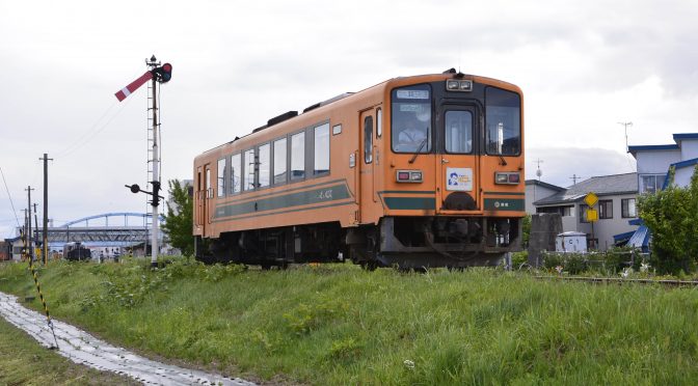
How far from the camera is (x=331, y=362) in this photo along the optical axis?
340 inches

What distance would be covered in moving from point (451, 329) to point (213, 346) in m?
4.20

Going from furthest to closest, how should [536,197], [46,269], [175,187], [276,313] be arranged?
[536,197] → [175,187] → [46,269] → [276,313]

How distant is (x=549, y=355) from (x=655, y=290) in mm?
1911

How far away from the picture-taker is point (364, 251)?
587 inches

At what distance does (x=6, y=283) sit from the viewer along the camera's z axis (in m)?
37.0

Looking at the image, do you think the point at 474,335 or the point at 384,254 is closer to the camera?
the point at 474,335

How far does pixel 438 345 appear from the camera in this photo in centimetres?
744

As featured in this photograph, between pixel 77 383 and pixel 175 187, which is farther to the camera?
pixel 175 187

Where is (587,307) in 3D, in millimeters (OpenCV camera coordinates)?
(2112, 1017, 7250)

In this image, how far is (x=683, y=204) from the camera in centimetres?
2406

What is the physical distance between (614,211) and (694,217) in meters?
27.9

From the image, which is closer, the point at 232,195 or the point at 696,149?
the point at 232,195

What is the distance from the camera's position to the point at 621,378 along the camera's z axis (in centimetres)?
582

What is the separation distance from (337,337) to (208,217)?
14.9m

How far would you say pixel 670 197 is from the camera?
24.2m

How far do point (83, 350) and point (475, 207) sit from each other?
671 cm

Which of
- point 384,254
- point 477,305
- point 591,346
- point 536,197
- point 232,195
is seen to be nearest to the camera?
point 591,346

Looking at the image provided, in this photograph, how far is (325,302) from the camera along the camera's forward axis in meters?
10.5

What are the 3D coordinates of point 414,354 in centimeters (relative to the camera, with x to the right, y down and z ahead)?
(61, 150, 758)

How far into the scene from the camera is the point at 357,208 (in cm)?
1423

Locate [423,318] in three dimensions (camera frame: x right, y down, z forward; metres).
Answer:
(0.77, 1.30, 8.52)

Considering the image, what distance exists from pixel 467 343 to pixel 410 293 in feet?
8.68
